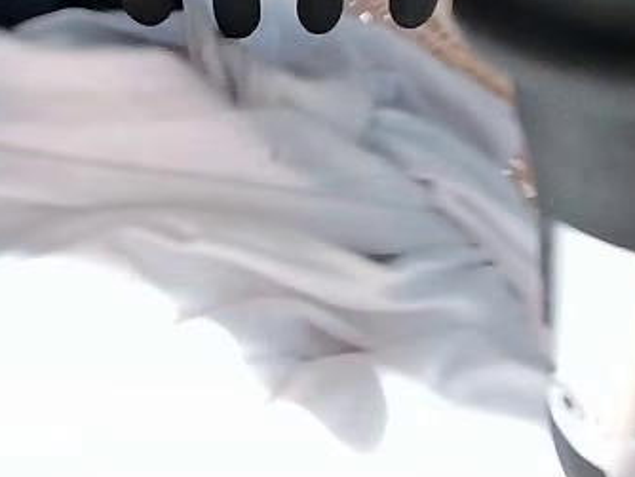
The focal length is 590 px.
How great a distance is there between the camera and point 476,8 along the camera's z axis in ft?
0.208

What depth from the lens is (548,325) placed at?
0.299 feet

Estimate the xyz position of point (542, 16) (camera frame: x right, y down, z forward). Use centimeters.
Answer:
(2.2, -2.2, 5.9)

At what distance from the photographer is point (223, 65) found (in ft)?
0.587

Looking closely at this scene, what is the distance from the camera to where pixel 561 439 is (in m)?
0.103

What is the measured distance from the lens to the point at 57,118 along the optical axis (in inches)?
6.55

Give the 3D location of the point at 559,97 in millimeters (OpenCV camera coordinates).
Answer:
(24, -14, 62)

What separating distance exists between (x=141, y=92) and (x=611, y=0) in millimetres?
142

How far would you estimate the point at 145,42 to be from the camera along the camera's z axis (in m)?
0.174

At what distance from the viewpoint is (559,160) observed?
0.069 meters

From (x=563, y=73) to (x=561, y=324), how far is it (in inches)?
1.60

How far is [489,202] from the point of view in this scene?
7.52 inches

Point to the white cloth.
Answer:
(196,324)
